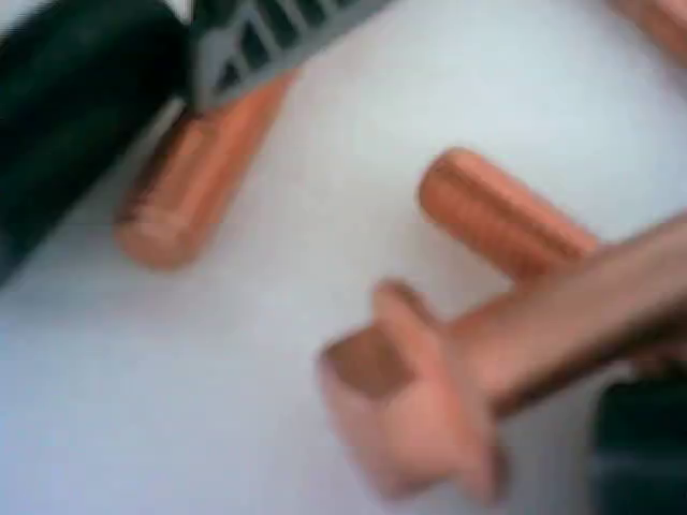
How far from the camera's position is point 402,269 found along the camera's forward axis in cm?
14.4

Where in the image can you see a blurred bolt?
[462, 365]
